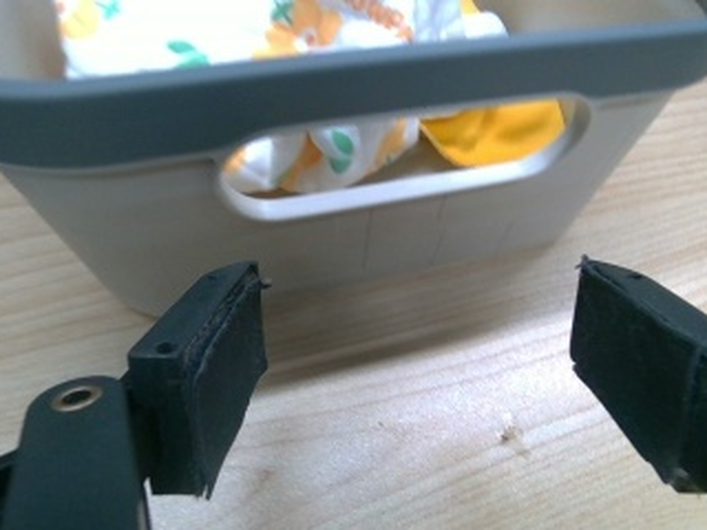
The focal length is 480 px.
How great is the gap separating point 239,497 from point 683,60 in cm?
15.2

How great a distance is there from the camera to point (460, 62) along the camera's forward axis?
0.089m

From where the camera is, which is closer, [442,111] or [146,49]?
[442,111]

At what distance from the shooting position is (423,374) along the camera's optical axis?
15.0 centimetres

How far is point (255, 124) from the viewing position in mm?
88

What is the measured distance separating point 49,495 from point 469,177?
0.106 metres

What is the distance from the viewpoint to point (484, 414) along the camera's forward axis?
0.471 feet

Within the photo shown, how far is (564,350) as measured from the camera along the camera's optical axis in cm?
15.6

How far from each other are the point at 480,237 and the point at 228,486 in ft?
0.345

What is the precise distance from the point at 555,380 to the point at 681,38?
0.327 feet

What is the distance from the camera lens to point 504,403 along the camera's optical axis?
145 mm

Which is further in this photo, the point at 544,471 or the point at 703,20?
the point at 544,471

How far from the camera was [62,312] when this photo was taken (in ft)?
0.514

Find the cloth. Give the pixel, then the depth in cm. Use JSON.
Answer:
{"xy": [343, 151], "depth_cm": 13.9}

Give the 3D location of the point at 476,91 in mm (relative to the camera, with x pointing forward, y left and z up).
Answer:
(95, -25, 35)

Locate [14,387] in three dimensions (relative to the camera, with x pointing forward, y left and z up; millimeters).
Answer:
(143, 99, -36)

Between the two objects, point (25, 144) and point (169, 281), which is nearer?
point (25, 144)

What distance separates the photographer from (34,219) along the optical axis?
176mm
